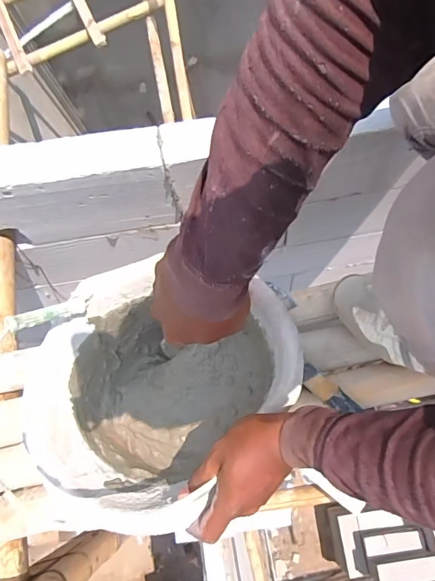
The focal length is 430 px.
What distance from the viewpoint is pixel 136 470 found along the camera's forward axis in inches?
20.88

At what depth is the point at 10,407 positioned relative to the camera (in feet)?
2.306

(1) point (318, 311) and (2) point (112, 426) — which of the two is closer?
(2) point (112, 426)

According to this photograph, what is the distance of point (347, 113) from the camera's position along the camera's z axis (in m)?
0.282

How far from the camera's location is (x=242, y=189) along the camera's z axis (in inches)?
11.46

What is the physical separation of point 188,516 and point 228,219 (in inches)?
11.83

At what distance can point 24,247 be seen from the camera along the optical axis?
0.898 meters

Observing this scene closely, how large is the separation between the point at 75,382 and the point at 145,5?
2419mm

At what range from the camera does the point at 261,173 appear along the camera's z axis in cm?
28.6

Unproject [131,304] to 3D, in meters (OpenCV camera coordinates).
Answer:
(-0.098, 0.019, 0.540)

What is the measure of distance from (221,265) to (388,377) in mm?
421

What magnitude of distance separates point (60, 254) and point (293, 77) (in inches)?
30.20

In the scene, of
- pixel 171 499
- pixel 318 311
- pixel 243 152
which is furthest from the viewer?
pixel 318 311

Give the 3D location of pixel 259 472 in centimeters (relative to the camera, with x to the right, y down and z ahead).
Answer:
(4.2, 17.2, 39.6)

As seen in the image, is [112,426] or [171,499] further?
[112,426]

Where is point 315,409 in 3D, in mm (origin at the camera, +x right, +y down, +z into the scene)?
(95, 114, 395)

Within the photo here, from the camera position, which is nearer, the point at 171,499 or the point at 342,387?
the point at 171,499

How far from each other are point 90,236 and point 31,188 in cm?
17.9

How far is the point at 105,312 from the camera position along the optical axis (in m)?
0.524

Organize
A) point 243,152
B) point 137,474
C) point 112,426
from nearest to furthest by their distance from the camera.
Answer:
point 243,152 → point 137,474 → point 112,426

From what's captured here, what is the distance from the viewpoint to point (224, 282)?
30.9 cm

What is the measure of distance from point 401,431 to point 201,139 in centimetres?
54.7

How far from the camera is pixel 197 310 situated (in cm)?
33.9
